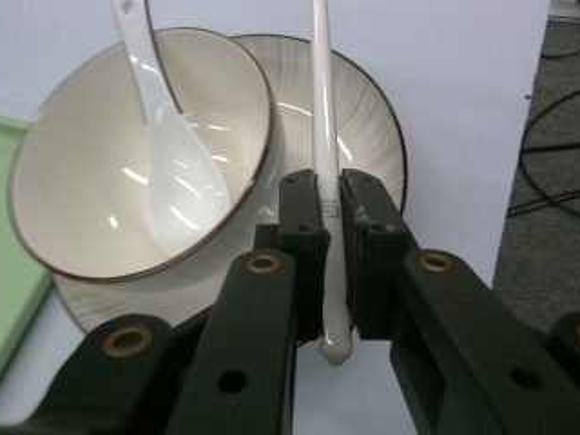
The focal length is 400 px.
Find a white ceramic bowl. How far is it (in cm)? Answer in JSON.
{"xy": [80, 167], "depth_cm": 18.1}
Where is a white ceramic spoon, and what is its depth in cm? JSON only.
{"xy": [189, 205], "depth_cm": 18.2}
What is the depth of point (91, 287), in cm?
18.3
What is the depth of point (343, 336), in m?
0.09
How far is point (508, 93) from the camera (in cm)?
21.4
